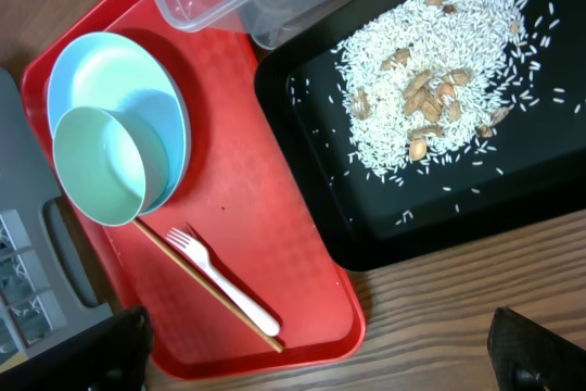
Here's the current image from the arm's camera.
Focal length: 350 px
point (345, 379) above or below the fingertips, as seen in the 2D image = below
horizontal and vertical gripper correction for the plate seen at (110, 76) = 8.6 inches left, 1.3 inches up
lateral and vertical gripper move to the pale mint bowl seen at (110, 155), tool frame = 9.2 inches left, 2.0 inches down
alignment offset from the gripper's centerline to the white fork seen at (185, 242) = 5.9 inches left, 5.4 inches down
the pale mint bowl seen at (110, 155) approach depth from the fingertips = 11.7 inches
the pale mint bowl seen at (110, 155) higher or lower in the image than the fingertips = higher
